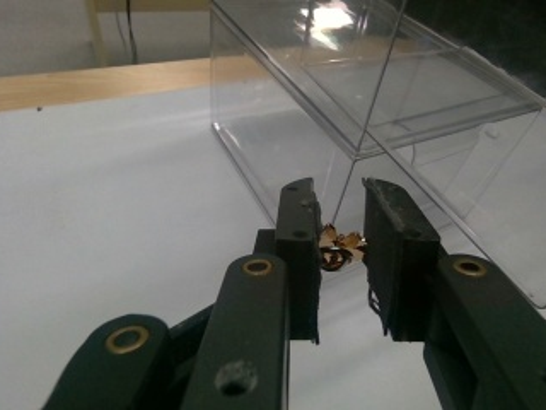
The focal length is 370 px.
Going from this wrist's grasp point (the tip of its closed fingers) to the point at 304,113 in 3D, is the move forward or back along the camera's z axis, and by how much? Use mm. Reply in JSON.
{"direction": "forward", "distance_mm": 91}

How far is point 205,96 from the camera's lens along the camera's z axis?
394 millimetres

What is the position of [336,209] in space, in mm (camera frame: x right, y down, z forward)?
(35, 2, 198)

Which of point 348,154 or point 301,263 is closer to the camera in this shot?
point 301,263

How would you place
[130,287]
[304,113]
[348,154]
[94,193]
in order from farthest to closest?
1. [94,193]
2. [130,287]
3. [304,113]
4. [348,154]

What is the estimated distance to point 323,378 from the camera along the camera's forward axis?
20.9cm

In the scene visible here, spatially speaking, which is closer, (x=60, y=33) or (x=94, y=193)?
(x=94, y=193)

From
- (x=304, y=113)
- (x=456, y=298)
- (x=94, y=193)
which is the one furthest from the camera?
(x=94, y=193)

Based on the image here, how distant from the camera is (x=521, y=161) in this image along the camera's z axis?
38.6cm

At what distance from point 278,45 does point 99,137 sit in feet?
0.668

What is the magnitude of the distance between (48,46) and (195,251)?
191.3cm

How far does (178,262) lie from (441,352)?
208 millimetres

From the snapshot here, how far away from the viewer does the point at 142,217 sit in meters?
0.278

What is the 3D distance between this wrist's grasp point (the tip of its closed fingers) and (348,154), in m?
0.069

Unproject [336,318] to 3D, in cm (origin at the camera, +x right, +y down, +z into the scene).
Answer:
(4.1, 7.3, 23.5)

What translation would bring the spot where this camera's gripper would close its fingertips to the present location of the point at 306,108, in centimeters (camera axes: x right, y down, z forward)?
(-0.1, -5.2, 8.3)

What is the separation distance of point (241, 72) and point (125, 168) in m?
0.128

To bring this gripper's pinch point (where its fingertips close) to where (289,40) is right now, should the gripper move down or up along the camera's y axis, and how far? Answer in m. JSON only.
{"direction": "up", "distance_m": 0.090}

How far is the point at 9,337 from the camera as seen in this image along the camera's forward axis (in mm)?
212

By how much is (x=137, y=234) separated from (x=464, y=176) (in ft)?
0.997

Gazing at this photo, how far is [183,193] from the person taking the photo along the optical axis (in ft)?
0.978

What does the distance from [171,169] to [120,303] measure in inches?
4.85

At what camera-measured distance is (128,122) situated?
13.96 inches

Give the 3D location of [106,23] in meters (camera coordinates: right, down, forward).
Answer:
(-0.674, -0.740, 1.556)

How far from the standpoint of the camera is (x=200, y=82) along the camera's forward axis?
44.6 cm

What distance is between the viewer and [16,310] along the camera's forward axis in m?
0.222

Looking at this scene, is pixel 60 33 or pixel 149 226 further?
pixel 60 33
